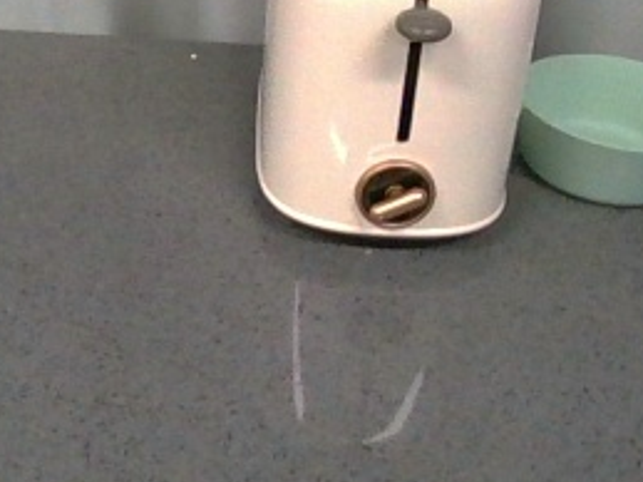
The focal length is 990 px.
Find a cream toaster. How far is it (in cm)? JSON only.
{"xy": [398, 21], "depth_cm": 43.5}
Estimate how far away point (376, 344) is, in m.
0.47
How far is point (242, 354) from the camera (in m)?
0.46
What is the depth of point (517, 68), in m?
0.48
